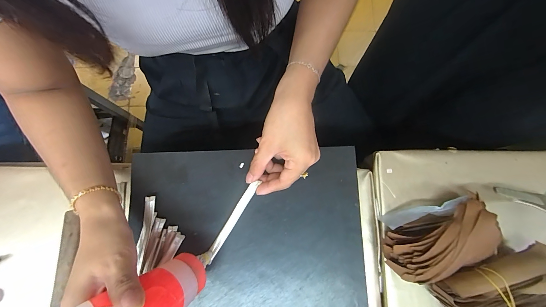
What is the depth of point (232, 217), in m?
0.299
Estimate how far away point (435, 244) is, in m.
0.268
